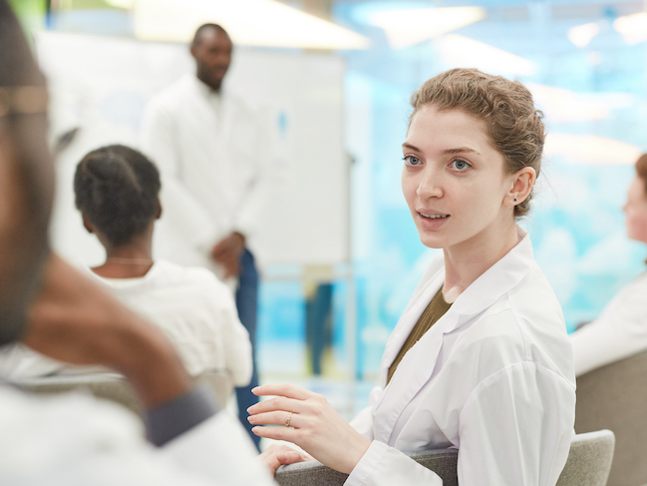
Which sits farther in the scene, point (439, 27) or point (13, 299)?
point (439, 27)

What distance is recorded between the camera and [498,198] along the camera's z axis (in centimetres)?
117

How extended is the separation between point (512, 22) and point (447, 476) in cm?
420

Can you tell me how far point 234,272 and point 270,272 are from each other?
146 centimetres

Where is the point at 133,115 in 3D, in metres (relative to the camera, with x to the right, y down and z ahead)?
(-1.05, -0.70, 3.48)

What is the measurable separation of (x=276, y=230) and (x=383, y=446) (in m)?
2.92

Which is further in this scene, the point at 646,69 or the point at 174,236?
the point at 646,69

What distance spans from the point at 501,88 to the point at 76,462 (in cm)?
105

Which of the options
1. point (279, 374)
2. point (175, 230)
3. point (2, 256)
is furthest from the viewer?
point (279, 374)

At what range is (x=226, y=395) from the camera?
1.54 metres

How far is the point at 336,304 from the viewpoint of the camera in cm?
457

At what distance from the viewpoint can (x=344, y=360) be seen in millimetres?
4370

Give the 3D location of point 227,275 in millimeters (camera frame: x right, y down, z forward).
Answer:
(-398, 137, 2637)

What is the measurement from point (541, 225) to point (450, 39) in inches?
59.3

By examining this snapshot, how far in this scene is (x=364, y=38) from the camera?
15.1 ft

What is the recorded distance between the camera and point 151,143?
2559 mm

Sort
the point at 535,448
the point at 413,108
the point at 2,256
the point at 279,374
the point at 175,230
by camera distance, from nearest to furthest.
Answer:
the point at 2,256
the point at 535,448
the point at 413,108
the point at 175,230
the point at 279,374

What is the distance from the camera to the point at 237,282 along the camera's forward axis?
265cm

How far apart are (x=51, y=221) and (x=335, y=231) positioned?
3.57 m

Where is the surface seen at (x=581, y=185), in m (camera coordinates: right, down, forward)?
(1.86, -0.42, 4.53)

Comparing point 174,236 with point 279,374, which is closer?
point 174,236

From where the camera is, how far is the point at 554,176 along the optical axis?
4115 millimetres

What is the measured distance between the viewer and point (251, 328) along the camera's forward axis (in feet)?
8.68
